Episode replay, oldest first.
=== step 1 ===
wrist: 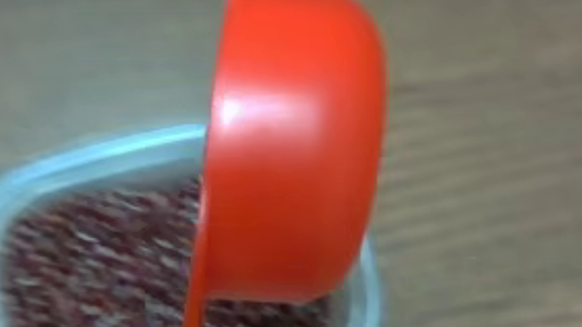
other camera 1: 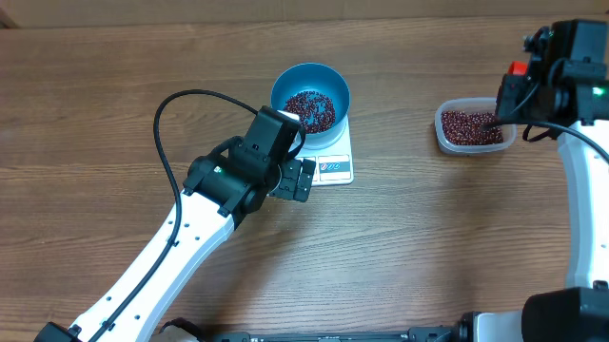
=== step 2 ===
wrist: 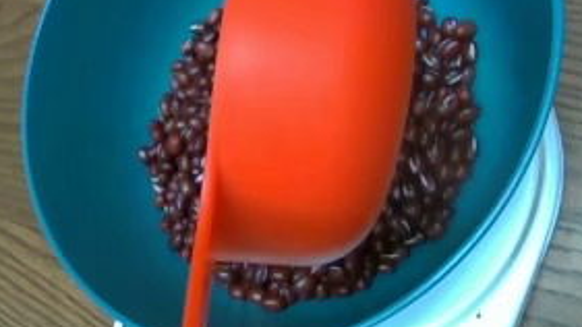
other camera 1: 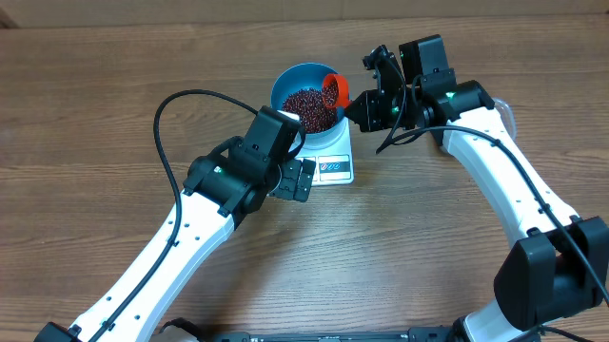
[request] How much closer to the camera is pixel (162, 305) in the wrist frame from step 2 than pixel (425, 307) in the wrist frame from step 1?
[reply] 13.1 cm
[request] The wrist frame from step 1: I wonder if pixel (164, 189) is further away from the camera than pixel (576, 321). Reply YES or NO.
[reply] NO
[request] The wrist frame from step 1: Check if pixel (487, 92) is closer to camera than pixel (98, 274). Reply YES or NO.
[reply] NO
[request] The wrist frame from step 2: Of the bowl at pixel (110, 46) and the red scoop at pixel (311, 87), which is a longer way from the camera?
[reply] The bowl
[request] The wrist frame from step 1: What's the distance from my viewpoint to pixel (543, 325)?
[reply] Approximately 34.8 cm
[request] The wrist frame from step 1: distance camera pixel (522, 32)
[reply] Approximately 38.3 cm
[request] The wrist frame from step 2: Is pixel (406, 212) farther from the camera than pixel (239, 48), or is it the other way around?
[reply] Pixel (406, 212)
